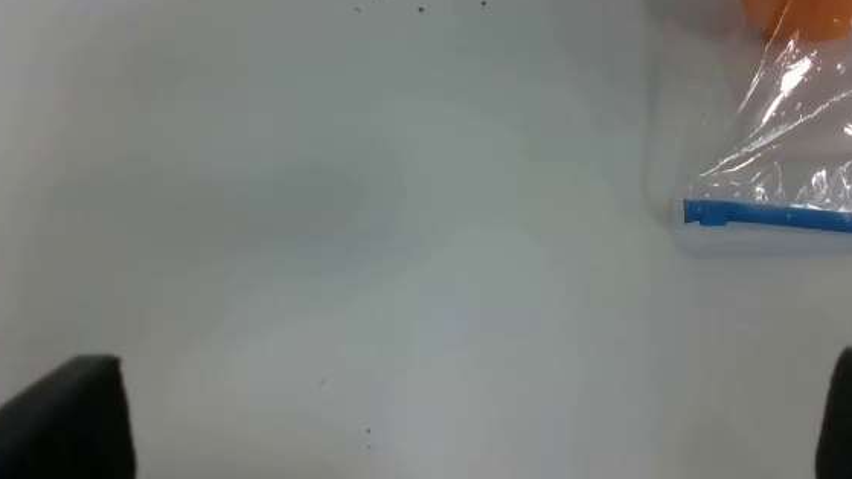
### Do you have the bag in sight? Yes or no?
yes

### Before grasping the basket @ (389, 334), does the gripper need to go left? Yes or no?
I can't see the basket here.

